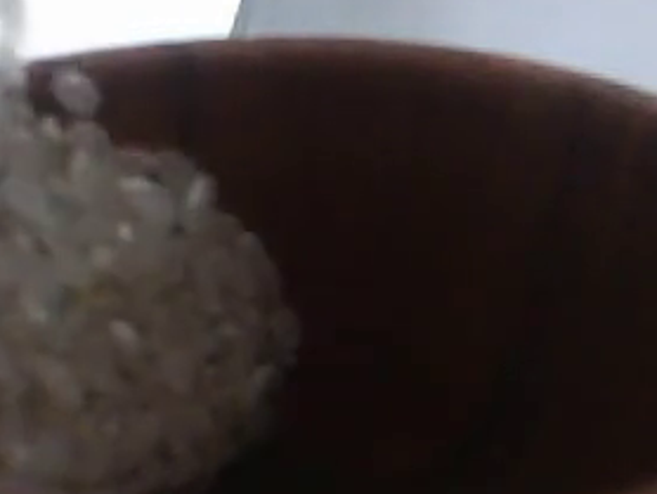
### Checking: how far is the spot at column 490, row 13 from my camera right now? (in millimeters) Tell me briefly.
363 mm.

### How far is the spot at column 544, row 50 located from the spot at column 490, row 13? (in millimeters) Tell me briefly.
Straight line: 21 mm.

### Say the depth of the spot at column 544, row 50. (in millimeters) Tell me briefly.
Roughly 357 mm.

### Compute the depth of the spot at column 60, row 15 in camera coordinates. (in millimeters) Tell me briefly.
Its depth is about 283 mm.

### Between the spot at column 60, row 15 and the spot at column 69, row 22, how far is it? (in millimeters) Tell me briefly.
I get 5 mm.

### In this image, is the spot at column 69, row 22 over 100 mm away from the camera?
Yes

